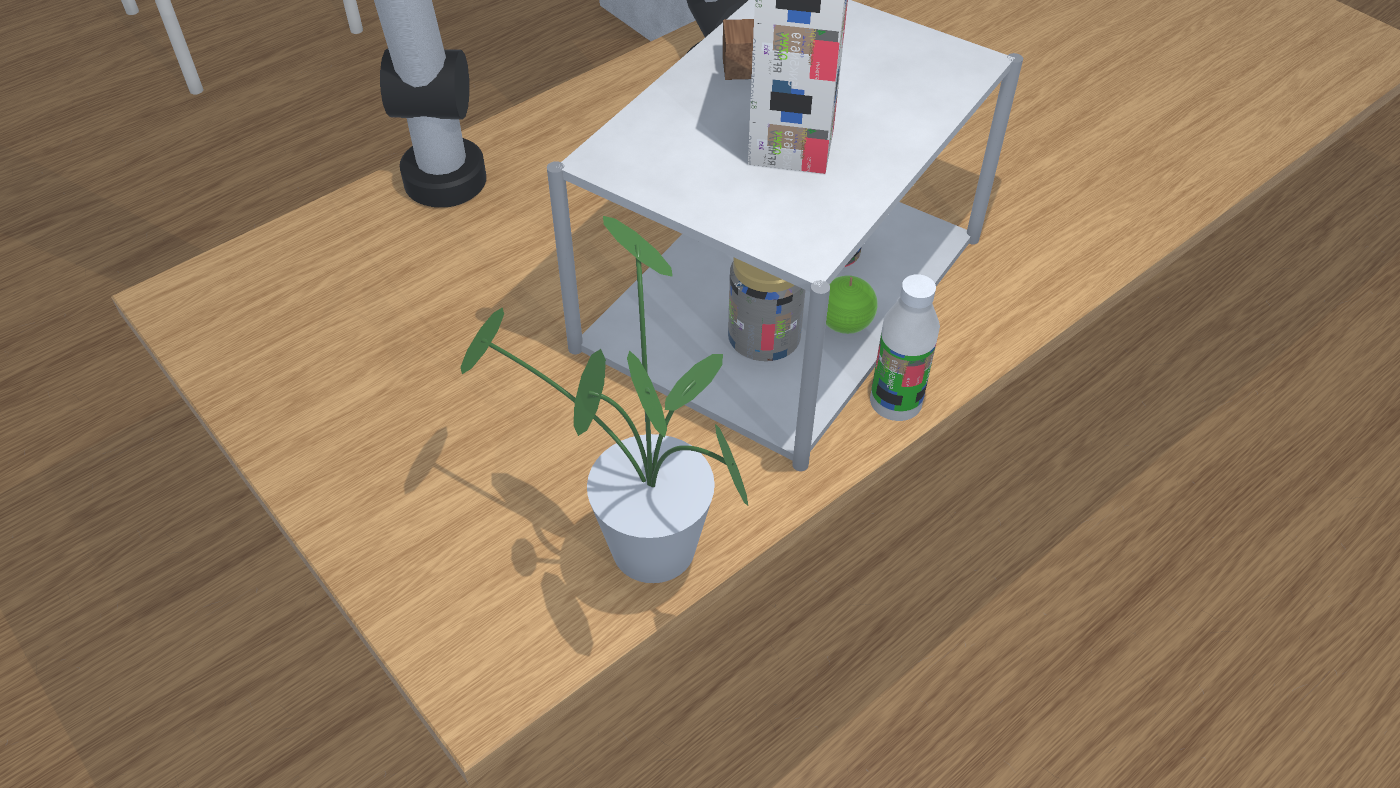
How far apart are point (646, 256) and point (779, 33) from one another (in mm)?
225

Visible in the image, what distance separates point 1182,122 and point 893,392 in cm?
62.9

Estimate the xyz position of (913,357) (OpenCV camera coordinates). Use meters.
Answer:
(0.197, -0.034, 1.109)

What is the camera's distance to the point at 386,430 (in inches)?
46.08

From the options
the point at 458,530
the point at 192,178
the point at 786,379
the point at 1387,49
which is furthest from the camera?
the point at 192,178

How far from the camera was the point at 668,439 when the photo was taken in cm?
104.2

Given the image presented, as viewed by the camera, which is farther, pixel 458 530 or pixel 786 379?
pixel 786 379

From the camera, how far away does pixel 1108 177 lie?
4.659 ft

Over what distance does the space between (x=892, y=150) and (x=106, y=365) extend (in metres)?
1.574

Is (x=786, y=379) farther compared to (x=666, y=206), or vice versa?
(x=786, y=379)

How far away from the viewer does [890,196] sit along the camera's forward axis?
1035 mm

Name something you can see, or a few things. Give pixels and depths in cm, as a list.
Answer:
- block [738,48]: 111.7 cm
- bottle [906,351]: 110.4 cm

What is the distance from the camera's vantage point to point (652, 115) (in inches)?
43.59

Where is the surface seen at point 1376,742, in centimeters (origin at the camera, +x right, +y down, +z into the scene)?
(92.6, 47.7, 164.6)

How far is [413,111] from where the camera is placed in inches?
50.83

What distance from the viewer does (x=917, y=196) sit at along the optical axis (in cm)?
139.7

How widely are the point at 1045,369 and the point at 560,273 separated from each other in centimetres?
118.7

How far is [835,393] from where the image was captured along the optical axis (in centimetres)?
118.9
